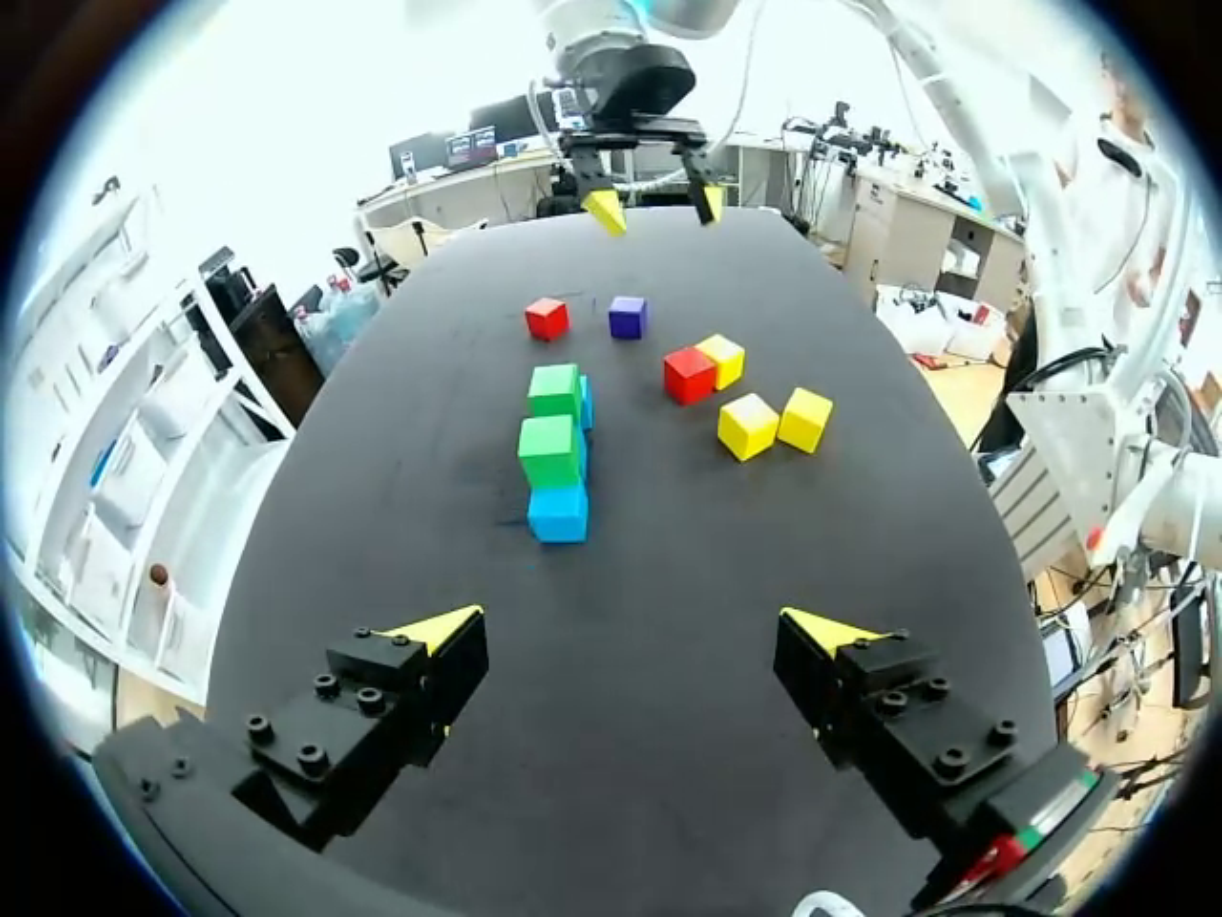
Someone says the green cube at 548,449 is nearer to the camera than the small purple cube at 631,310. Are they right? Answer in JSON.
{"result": "yes"}
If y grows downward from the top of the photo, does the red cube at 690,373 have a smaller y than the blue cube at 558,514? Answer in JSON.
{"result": "yes"}
